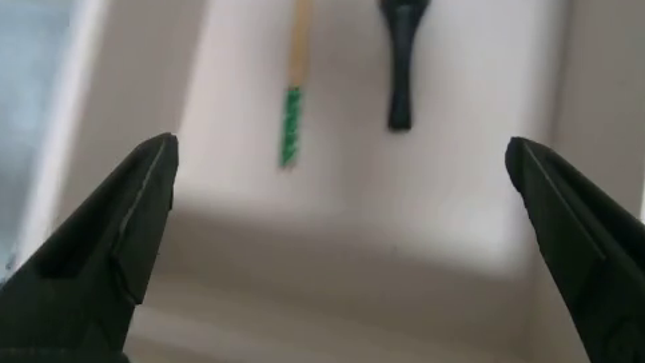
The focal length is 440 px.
> How far into the scene is the spot at pixel (472, 75), counting from the camera?
Around 38.8 cm
> The spot at pixel (257, 203) further away than the spot at pixel (76, 110)?
Yep
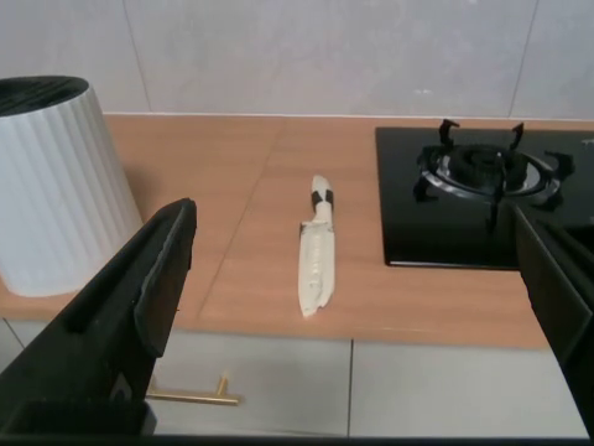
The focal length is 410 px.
> How far into the scene is the spot at pixel (52, 192), counting from the camera?
Around 38.6 cm
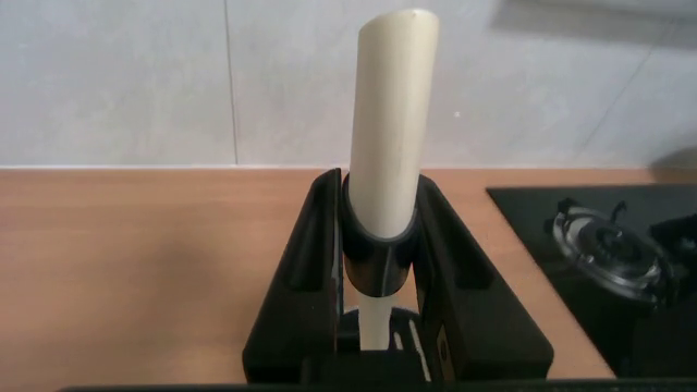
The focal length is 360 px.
> How far into the scene is the spot at pixel (628, 236), counting from the camera?
Around 63.4 cm
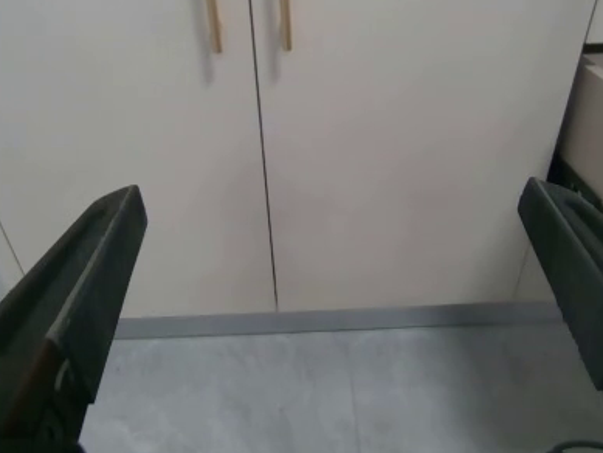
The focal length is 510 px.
> How far into the scene is the spot at pixel (371, 207), counting from the camera?
Around 74.8 cm
